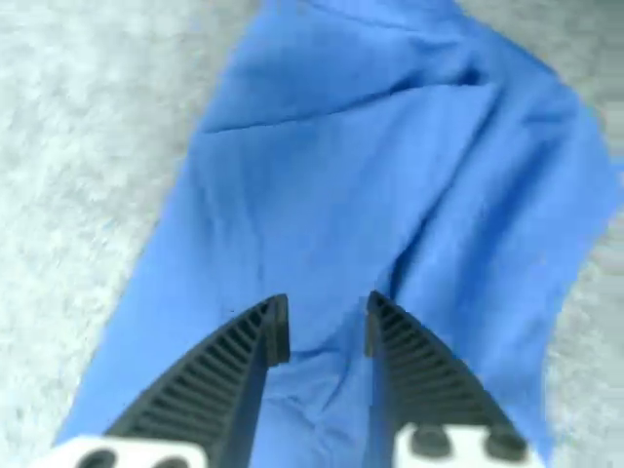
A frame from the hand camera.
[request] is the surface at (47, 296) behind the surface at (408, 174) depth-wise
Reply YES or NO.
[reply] YES
